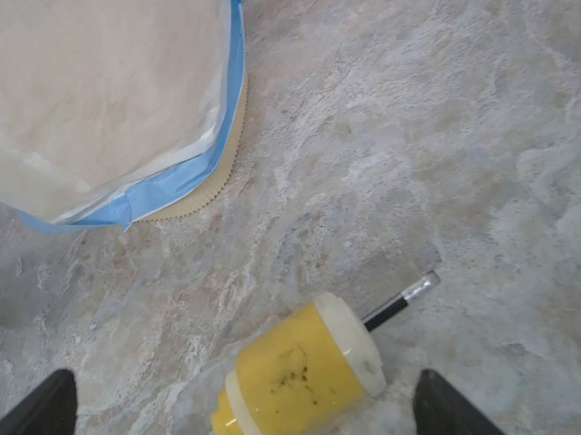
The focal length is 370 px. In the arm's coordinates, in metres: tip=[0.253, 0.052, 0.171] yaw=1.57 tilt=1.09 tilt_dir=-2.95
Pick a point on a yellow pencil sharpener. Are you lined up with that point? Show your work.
Yellow pencil sharpener: at (299, 385)
Going straight down, the gripper lands at: (321, 415)
Error right in the picture ≈ -0.007 m
Error up in the picture ≈ 0.010 m
Picture right, in the arm's axes = (cos(yaw), sin(yaw)) = (cos(1.57), sin(1.57)) = (0.001, 1.000)
Picture up, in the arm's axes = (-sin(yaw), cos(yaw)) = (-1.000, 0.001)
Move = error right · picture right + error up · picture up = -0.007 · (0.001, 1.000) + 0.010 · (-1.000, 0.001) = (-0.010, -0.007) m
Target = tip + move = (0.253, 0.052) + (-0.010, -0.007) = (0.243, 0.045) m
Length of the move = √((-0.010)² + (-0.007)²) = 0.012 m
Lined up (within 0.02 m)? 0.012 < 0.02, so yes
